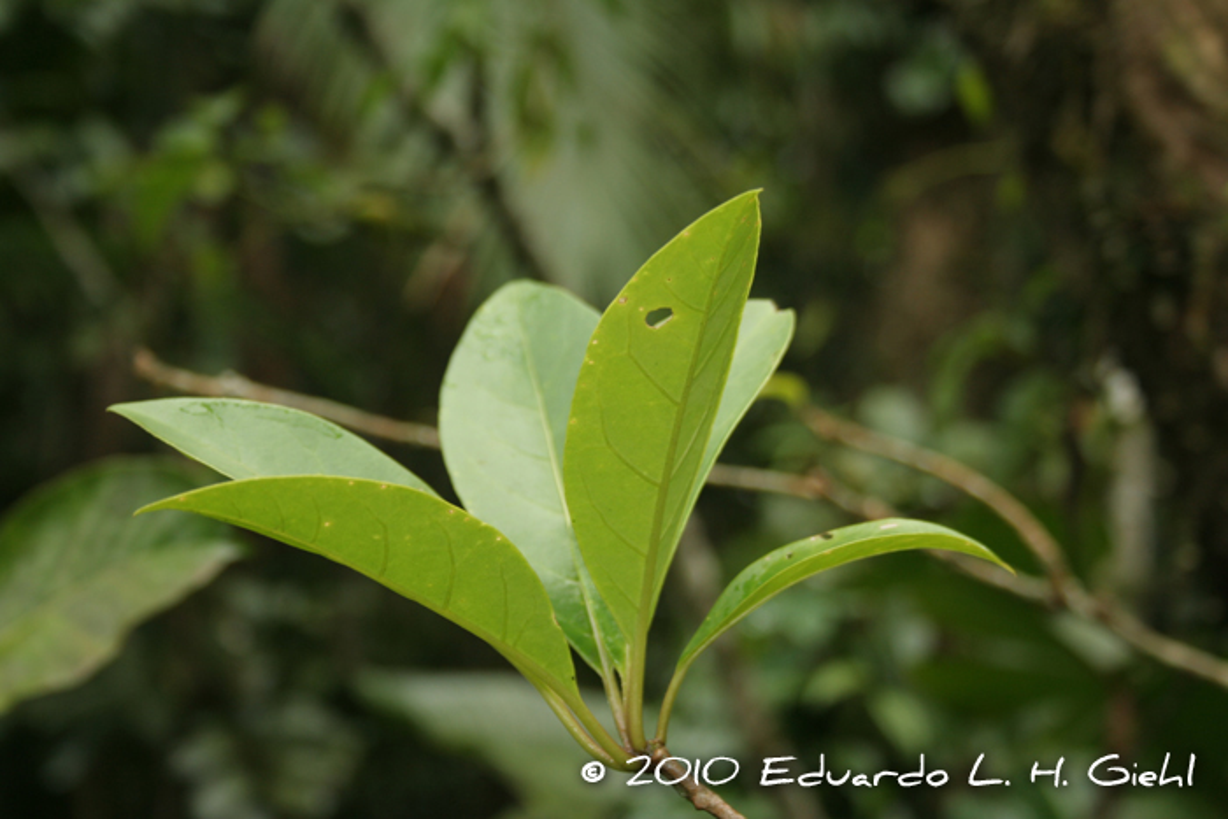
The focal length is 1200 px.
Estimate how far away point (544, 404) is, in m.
0.310
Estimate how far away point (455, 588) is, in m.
0.235
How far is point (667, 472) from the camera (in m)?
0.239
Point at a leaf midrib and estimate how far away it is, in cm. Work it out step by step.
Pixel: (671, 460)
Edges: (639, 646), (727, 239)
Apparent size = sqrt((727 - 639)**2 + (646 - 239)**2) = 416 px
True size ~ 8.7 cm
Distance from the camera = focal length * true size / apparent size = 1200 * 8.7 / 416 = 25.1 cm
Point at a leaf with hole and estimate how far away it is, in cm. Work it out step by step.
Pixel: (655, 407)
Edges: (634, 653), (718, 207)
Apparent size = sqrt((718 - 634)**2 + (653 - 207)**2) = 454 px
True size ~ 8.9 cm
Distance from the camera = focal length * true size / apparent size = 1200 * 8.9 / 454 = 23.5 cm
